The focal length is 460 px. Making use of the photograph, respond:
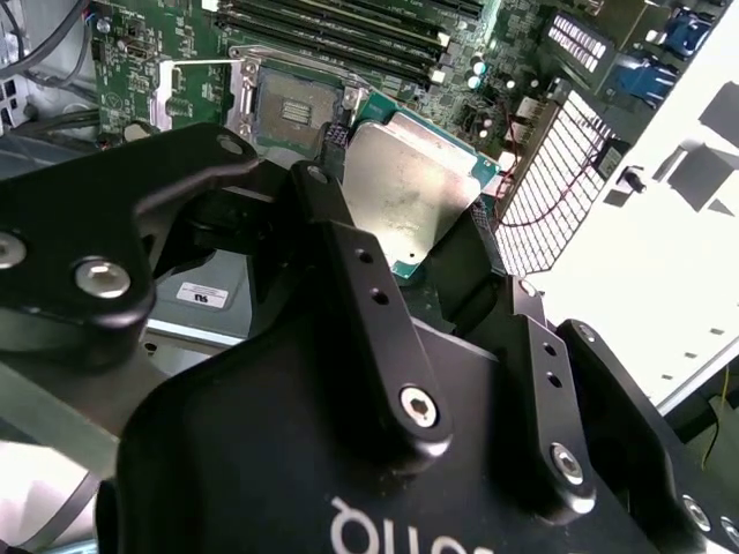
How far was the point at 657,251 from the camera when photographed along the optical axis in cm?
41.3

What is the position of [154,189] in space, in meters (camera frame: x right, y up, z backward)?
(-0.039, 0.016, -0.083)

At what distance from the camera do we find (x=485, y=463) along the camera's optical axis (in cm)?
7.5

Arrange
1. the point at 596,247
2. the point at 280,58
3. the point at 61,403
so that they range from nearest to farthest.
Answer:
the point at 61,403 < the point at 596,247 < the point at 280,58

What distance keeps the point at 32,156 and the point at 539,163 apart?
14.86 inches

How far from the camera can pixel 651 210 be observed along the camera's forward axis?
0.386 metres

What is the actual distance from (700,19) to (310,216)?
18.6 centimetres

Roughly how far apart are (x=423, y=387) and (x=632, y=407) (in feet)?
0.209

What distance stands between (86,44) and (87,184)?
320 mm

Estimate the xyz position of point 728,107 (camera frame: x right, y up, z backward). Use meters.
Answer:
(0.252, 0.117, -0.316)

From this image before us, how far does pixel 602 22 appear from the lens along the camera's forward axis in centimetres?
21.9

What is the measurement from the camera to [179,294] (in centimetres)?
29.2

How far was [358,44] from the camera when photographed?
0.981ft

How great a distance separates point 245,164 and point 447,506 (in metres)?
0.081

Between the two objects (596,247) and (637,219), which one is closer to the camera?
(596,247)

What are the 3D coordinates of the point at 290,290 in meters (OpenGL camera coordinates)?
(-0.017, -0.003, -0.102)

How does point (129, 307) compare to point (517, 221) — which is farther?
point (517, 221)

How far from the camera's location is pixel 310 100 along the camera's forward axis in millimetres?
322

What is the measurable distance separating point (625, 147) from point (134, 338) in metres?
0.198

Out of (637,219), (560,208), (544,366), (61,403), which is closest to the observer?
(61,403)

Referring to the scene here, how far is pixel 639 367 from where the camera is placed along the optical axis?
1.716ft

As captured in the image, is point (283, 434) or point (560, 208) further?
point (560, 208)

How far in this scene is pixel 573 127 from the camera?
0.868 ft
